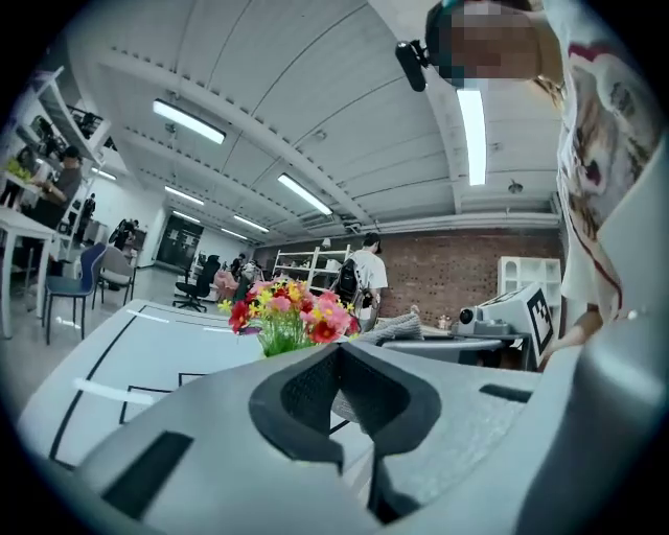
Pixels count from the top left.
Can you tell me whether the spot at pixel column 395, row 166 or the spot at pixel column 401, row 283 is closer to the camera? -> the spot at pixel column 395, row 166
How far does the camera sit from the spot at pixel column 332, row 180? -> 2.76 m
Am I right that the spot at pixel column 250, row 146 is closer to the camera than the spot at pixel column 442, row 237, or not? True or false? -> true
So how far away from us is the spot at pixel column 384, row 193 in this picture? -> 2.81 m
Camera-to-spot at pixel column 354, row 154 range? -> 2.08 m
